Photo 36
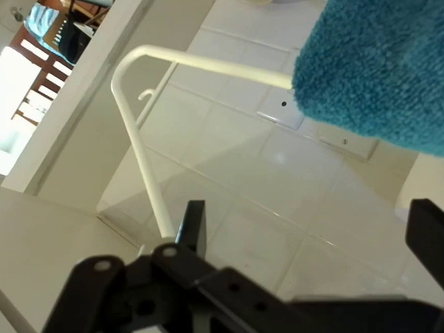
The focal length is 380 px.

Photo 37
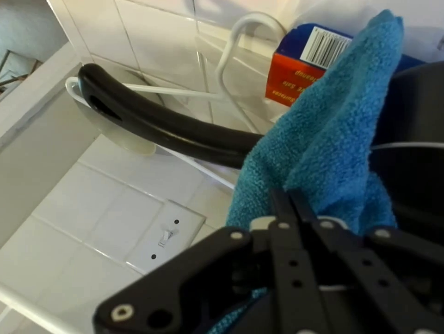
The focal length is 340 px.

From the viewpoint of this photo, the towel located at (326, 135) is 154 mm away.
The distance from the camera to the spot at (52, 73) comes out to 718 mm.
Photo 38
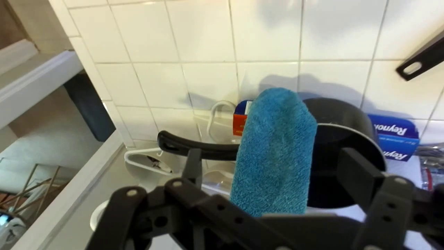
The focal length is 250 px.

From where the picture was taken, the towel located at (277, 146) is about 300 mm away.
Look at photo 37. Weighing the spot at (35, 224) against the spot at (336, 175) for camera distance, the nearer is the spot at (336, 175).
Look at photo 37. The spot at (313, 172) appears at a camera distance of 155 mm.
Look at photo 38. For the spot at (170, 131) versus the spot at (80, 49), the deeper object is the spot at (170, 131).
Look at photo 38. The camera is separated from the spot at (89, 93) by 2215 mm.
